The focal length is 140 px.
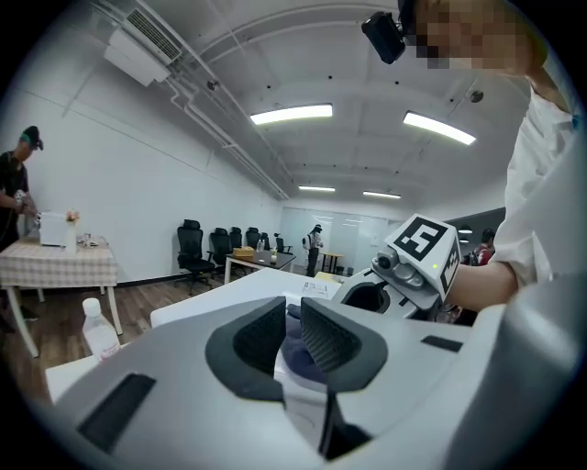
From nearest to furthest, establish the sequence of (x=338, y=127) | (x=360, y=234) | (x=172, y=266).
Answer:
1. (x=172, y=266)
2. (x=338, y=127)
3. (x=360, y=234)

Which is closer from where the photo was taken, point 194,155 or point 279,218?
point 194,155

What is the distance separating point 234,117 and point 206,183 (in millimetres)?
1467

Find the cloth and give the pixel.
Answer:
[298, 357]

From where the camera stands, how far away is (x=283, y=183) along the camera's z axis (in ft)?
18.33

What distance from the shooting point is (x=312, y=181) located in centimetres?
541.4

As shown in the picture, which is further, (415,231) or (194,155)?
(194,155)

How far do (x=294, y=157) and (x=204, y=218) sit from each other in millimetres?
3391

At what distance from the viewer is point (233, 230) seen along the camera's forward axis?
3495 mm

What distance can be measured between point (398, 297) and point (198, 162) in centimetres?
324.2

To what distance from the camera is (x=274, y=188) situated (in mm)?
4835

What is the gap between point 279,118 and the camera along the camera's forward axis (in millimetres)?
1697

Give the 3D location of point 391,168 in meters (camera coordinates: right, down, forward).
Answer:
(3.163, -2.063, 3.699)

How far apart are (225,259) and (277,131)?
11.167 feet

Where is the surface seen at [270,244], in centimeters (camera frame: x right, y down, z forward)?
(-91.2, 49.1, 541.7)

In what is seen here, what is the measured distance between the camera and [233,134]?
2.66 meters

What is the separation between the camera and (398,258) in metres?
0.15

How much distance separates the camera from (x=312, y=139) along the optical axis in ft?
10.90
